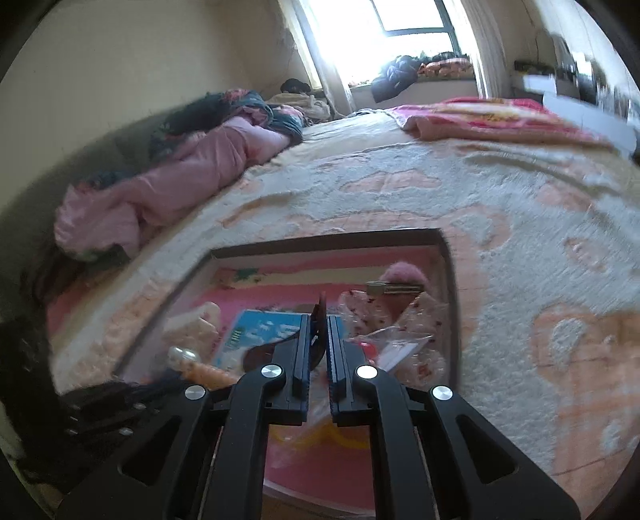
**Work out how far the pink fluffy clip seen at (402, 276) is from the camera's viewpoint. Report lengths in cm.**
around 18.2 centimetres

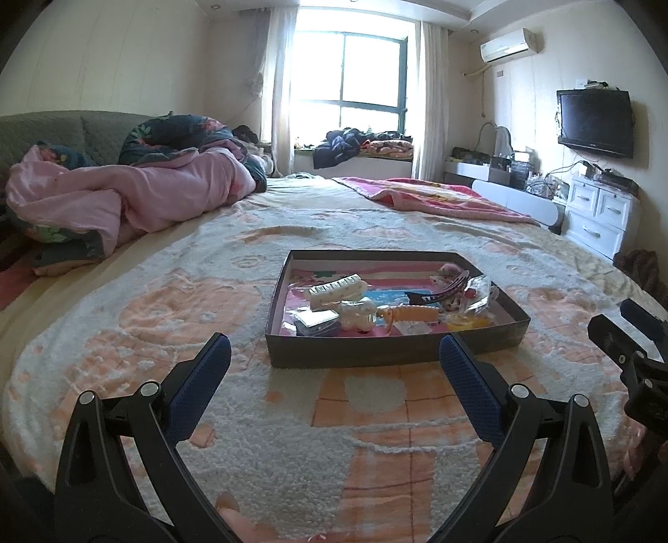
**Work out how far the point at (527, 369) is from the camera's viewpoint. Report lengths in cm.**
around 20.8 centimetres

